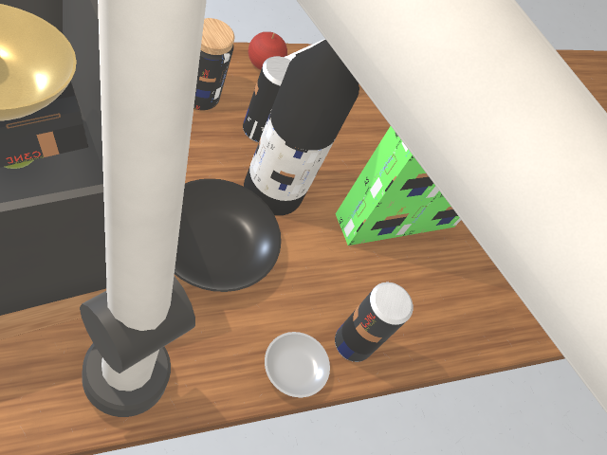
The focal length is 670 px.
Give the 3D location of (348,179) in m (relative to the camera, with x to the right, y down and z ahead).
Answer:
(0.068, -0.073, 1.016)

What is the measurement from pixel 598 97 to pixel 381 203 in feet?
2.251

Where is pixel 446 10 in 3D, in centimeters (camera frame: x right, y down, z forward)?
(4.2, -6.4, 19.8)

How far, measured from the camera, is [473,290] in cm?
97.8

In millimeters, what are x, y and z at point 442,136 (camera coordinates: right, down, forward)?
(42, -28, 204)

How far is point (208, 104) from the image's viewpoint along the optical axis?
98.7cm

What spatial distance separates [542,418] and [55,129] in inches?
52.61

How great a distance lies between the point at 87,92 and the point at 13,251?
293 mm

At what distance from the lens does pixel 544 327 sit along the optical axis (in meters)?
0.213

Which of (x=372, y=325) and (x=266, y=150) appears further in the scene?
(x=266, y=150)

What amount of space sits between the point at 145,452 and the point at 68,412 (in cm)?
63.4

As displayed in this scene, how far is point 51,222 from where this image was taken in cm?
64.1

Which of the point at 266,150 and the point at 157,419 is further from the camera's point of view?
the point at 266,150

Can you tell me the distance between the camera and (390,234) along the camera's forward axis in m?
0.969

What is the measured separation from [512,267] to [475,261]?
0.825 meters

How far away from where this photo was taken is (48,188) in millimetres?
861

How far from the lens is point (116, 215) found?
1.535ft

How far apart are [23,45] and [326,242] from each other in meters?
0.457

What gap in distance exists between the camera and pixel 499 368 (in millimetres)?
927

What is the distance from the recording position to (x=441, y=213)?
96.3 centimetres
